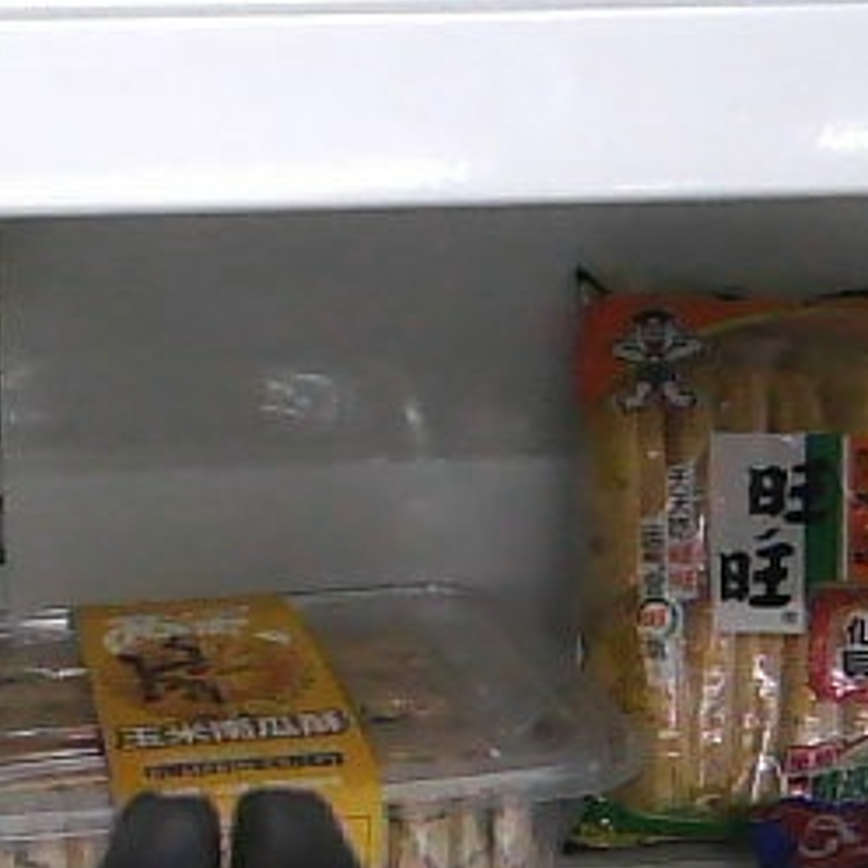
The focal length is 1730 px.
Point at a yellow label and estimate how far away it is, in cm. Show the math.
Position in the image: (225, 701)
Edges: (106, 741), (357, 727)
Size in the image = √((357 − 106)² + (741 − 727)²) = 251 px
Actual size ≈ 7.3 cm
Depth = focal length × actual size ÷ size in the image = 1730 × 7.3 ÷ 251 = 50.3 cm
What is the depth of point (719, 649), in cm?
61.4
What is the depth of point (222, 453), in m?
0.66
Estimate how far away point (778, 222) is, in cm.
65.7
